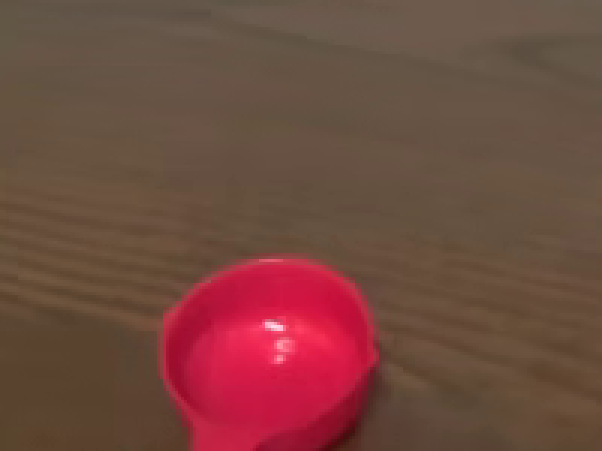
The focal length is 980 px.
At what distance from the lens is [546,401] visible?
0.314 m

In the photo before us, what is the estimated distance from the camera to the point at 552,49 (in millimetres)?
504

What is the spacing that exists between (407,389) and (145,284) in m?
0.103

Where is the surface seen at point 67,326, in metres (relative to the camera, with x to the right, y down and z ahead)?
(-0.076, 0.032, 0.343)

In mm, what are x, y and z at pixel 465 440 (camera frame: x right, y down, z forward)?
(51, 65, 303)

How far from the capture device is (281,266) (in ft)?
1.061

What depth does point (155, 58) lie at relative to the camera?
0.492m

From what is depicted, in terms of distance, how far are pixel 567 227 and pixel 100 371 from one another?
0.183 m

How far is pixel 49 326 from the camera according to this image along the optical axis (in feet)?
1.127

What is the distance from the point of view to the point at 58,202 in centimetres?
39.9

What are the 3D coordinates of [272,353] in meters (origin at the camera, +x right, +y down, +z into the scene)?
(-0.008, 0.040, 0.326)

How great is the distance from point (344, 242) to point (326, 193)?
0.032 meters

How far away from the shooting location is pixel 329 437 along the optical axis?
298 millimetres

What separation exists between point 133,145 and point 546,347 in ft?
0.649

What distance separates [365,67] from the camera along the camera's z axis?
1.599 ft

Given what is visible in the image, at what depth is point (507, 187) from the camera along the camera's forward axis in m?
0.404

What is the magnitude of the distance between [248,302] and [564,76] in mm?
236
